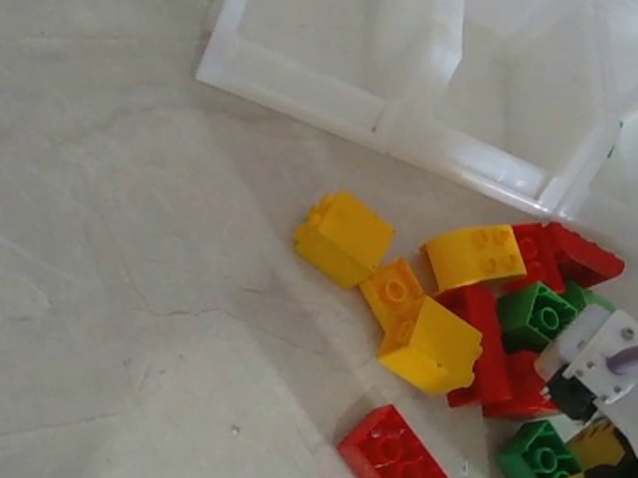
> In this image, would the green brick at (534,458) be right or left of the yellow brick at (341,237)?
Right.
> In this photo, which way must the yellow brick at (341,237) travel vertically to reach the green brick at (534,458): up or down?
Down.
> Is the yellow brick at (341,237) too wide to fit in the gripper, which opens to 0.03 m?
Yes.
